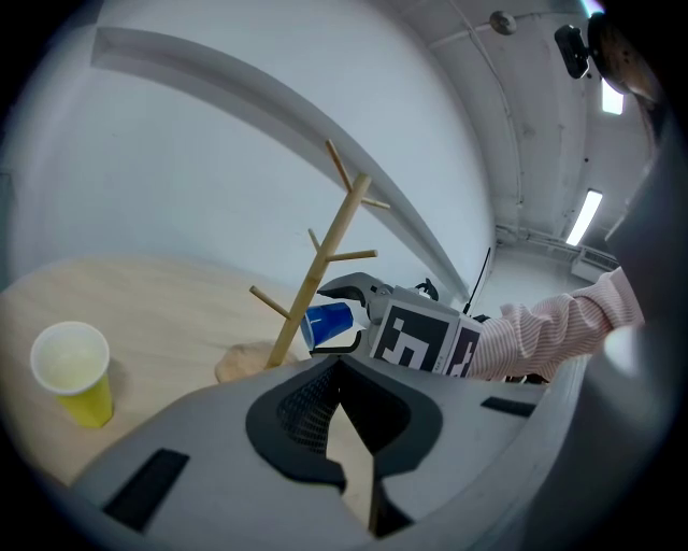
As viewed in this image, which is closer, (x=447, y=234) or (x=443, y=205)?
(x=443, y=205)

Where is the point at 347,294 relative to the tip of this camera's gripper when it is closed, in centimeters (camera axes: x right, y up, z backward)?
(0.2, 1.9, -11.9)

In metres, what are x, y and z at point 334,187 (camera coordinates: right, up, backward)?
(-0.032, 0.437, -0.805)

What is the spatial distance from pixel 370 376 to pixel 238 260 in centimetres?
77.3

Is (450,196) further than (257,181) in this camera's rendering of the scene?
Yes

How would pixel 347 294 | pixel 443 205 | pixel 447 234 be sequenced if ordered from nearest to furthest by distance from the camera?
pixel 347 294, pixel 443 205, pixel 447 234

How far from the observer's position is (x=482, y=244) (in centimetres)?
205.7

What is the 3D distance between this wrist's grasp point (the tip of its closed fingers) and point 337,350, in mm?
98

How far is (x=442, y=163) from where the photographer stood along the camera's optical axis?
99.6 centimetres

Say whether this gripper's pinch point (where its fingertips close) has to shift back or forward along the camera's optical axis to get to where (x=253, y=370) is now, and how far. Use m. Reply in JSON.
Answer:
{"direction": "forward", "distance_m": 0.103}

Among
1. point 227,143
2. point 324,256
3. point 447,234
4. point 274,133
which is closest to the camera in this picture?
point 324,256

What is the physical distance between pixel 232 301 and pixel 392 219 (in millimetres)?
1054

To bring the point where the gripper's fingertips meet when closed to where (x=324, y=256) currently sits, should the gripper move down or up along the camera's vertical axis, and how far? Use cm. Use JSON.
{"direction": "up", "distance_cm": 7.1}

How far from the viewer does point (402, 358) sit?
104 mm

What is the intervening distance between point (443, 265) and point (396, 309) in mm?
1925

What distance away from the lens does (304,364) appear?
9.2 cm

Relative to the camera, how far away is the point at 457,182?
1185 millimetres

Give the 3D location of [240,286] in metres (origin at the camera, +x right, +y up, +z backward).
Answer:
(-0.344, -0.056, -0.504)

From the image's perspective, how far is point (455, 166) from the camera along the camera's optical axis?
3.648ft

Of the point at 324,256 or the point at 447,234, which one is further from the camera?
the point at 447,234

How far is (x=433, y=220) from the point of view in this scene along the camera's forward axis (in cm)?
109.4

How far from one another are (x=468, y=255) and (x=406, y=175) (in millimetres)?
1569

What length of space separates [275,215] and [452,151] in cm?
149.8

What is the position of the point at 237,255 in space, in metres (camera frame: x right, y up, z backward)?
(-0.470, 0.067, -0.662)

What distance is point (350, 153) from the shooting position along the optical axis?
0.716 m

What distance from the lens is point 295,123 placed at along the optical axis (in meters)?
0.593

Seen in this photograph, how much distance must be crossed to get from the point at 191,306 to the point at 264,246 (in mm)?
484
